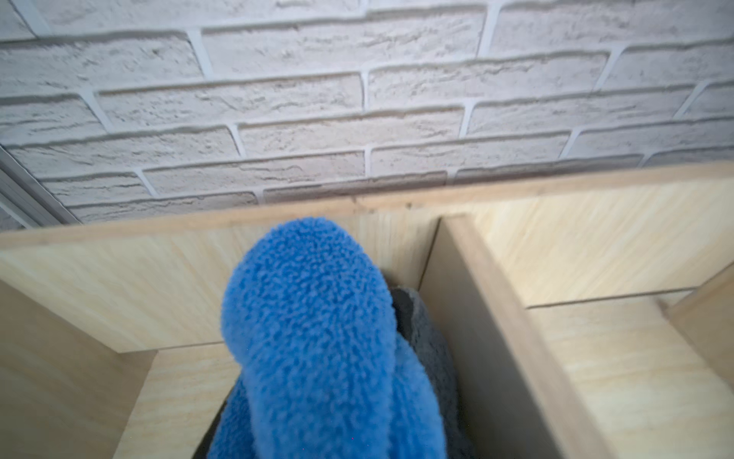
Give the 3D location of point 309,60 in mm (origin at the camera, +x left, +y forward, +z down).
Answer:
(60, 286, -179)

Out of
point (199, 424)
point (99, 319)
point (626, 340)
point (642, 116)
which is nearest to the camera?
point (99, 319)

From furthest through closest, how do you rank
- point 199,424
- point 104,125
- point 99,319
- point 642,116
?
point 642,116
point 104,125
point 199,424
point 99,319

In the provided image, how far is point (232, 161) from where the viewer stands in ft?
1.18

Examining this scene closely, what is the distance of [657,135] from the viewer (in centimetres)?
37.3

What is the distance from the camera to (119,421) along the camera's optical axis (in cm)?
14.7

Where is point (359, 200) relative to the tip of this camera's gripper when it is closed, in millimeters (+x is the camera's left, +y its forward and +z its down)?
(2, 10, -63)

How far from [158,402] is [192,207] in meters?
0.32

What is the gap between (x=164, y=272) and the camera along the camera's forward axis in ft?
0.37

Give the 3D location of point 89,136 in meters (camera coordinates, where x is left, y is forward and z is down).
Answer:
(0.344, 0.322, -0.113)

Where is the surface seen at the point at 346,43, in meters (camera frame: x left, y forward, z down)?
(0.017, 0.278, -0.192)

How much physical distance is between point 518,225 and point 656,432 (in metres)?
0.15

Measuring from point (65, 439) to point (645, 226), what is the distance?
29.5cm

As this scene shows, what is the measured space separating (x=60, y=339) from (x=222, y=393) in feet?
0.27

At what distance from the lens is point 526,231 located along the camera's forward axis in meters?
0.12

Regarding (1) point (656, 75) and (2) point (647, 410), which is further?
(1) point (656, 75)

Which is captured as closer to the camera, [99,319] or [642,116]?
[99,319]

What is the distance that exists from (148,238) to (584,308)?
265 mm

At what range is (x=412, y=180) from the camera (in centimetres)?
40.9

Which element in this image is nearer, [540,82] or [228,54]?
[228,54]

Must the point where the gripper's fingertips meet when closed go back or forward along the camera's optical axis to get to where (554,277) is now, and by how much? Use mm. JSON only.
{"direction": "forward", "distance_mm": 51}

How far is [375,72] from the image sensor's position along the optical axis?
299mm

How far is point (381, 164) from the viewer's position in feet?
1.26

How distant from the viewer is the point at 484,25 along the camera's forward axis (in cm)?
27.7

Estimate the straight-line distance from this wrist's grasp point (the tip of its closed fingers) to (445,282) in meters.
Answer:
0.05

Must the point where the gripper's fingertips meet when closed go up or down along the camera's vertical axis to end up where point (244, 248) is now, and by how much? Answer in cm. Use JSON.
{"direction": "up", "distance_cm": 4.4}

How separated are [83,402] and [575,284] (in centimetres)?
27.7
